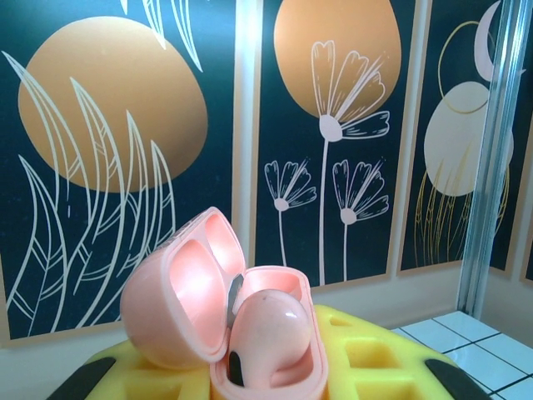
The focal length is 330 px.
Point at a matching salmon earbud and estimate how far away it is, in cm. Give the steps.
Location: (271, 331)
Edge pixels: (231, 328), (305, 353)
Apparent span = √((305 - 231)² + (353 - 328)²) = 78 px
Real span ≈ 1.5 cm
Depth = focal length × real span / apparent span = 330 × 1.5 / 78 = 6.3 cm
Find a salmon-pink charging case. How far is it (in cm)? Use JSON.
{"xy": [176, 296], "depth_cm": 5.7}
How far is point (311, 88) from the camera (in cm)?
55.1
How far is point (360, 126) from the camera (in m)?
0.606
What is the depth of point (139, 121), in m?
0.452
